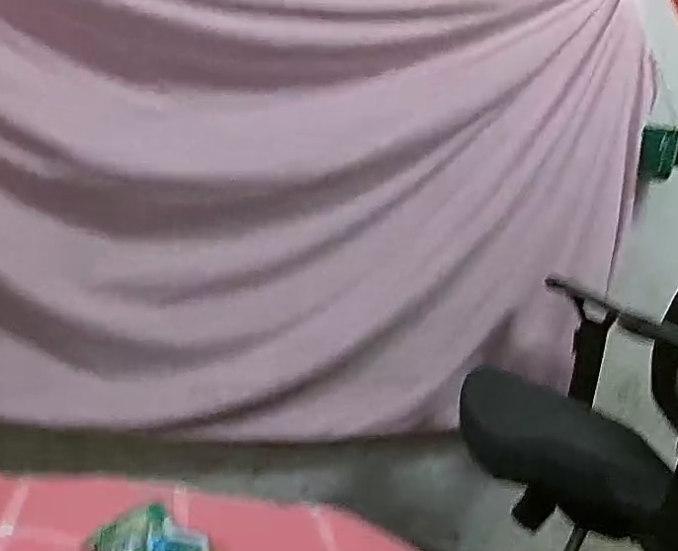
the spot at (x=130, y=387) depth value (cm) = 103.8
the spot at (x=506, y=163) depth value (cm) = 121.9
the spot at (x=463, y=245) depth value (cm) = 119.7
